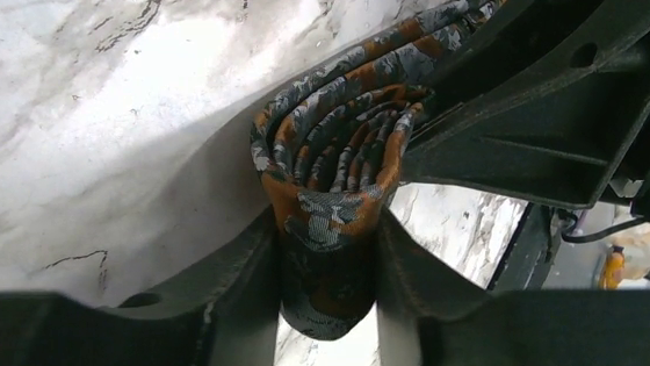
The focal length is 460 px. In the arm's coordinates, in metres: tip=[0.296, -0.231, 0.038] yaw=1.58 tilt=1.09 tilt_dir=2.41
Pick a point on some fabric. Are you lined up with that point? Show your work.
Fabric: pixel (329, 140)
Going straight down, the gripper lands at: (277, 202)
Gap right in the image ≈ 0.008 m
Gap up in the image ≈ 0.023 m
Image right, in the arm's axes = (cos(yaw), sin(yaw)) = (cos(1.58), sin(1.58)) = (-0.009, 1.000)
Image up, in the arm's axes = (-sin(yaw), cos(yaw)) = (-1.000, -0.009)
Move = gap right * image right + gap up * image up = 0.008 * (-0.009, 1.000) + 0.023 * (-1.000, -0.009) = (-0.023, 0.008) m
Target = tip + move = (0.296, -0.231) + (-0.023, 0.008) = (0.273, -0.223) m
Distance to move = sqrt((-0.023)^2 + 0.008^2) = 0.024 m
Lined up (within 0.02 m)? 0.024 >= 0.02, so no
